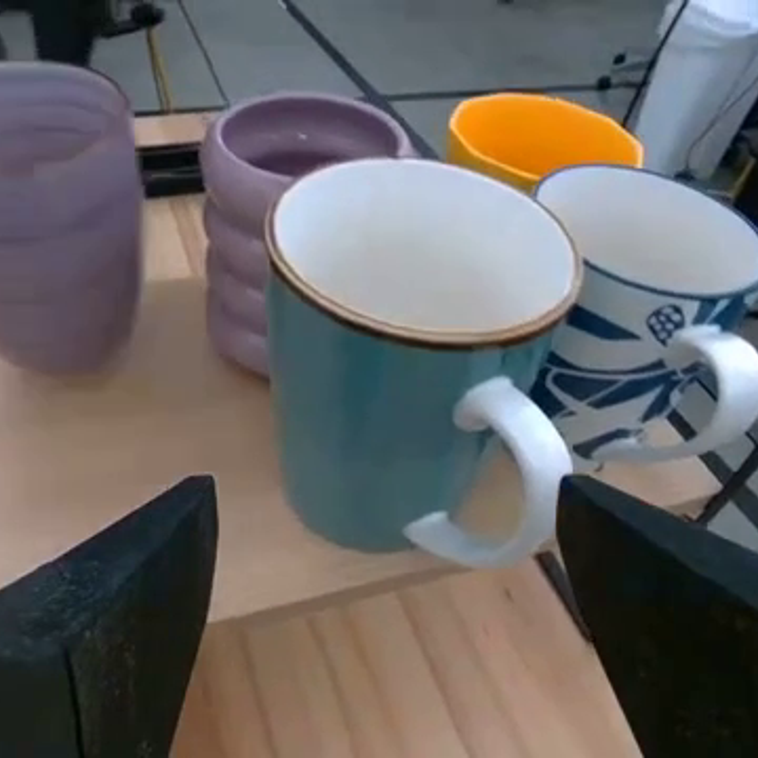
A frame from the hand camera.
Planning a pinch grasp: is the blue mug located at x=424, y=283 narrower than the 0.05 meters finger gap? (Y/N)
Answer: N
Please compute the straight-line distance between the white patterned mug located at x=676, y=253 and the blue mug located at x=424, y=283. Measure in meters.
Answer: 0.131 meters
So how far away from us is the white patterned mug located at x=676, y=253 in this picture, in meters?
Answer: Estimated at 0.265 meters.
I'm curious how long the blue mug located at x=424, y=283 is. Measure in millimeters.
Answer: Best guess, 137 millimeters.
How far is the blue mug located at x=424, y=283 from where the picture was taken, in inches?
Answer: About 7.7 inches from the camera.
